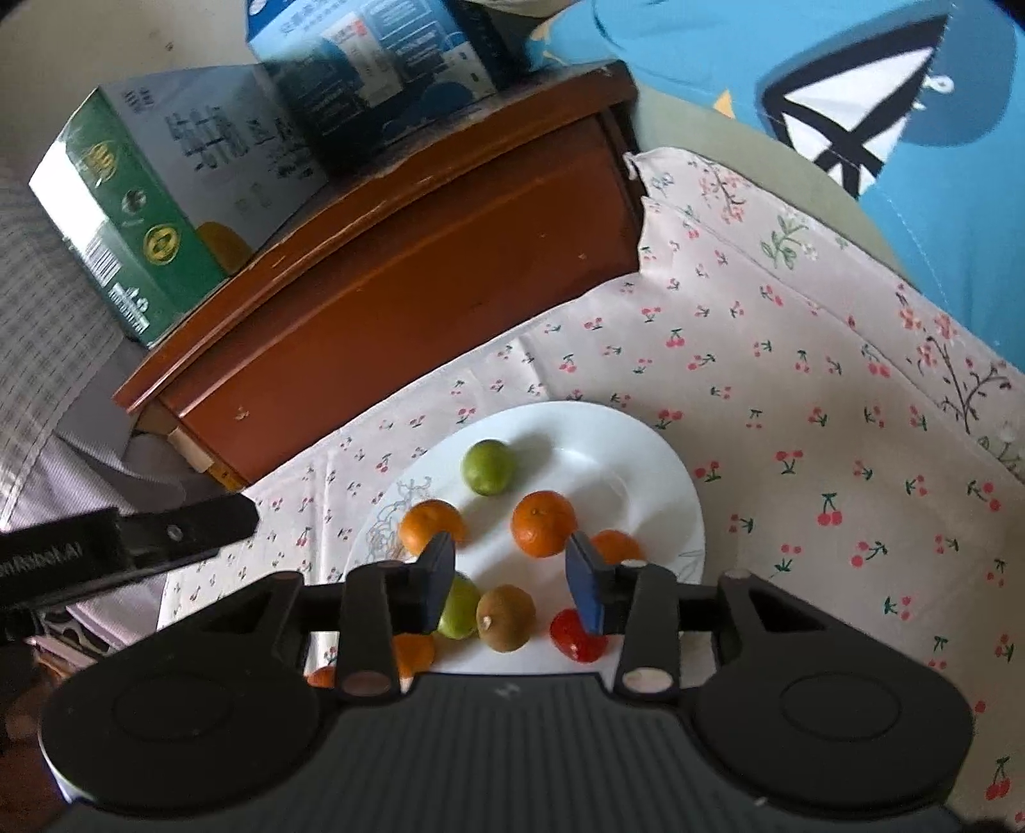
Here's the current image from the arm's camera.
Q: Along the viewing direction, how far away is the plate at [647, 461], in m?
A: About 0.236 m from the camera.
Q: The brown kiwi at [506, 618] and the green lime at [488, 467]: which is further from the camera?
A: The green lime, it's more distant.
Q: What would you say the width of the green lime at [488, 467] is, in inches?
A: Approximately 1.2 in.
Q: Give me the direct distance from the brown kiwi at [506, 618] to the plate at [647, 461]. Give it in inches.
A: I get 4.1 in.
